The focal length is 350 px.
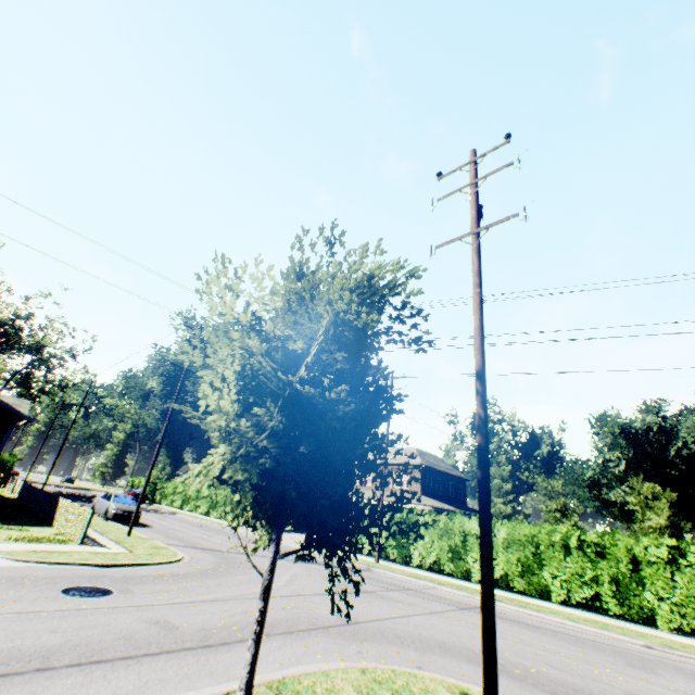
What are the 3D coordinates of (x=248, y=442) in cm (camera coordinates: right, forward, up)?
(-107, 374, -102)

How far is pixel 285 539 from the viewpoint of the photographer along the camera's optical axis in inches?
1020

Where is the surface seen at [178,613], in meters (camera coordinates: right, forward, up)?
(-3.90, 8.02, -6.13)

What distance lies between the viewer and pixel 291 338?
6.14 metres

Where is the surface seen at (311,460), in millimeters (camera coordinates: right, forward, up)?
(-435, 4156, -1357)

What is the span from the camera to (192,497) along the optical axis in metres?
40.9

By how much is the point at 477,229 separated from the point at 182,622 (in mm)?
11071

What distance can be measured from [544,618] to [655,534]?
1048 inches

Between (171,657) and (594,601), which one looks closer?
(171,657)

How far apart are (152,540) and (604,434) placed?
62416mm

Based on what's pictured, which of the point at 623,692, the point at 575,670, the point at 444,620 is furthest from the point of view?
the point at 444,620

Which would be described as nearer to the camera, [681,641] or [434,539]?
[681,641]

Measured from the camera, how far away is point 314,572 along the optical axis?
49.3 feet

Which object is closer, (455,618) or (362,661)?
(362,661)

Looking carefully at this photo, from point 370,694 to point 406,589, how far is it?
10.4 metres

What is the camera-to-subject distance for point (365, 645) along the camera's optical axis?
762 cm

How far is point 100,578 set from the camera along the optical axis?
9.82 meters

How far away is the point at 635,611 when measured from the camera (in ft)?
44.7

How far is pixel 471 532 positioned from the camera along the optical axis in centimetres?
1888

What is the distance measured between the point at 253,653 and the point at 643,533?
39650 mm

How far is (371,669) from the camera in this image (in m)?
6.30

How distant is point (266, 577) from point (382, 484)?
6.48 feet

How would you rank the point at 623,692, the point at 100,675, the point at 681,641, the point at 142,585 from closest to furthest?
the point at 100,675 → the point at 623,692 → the point at 142,585 → the point at 681,641
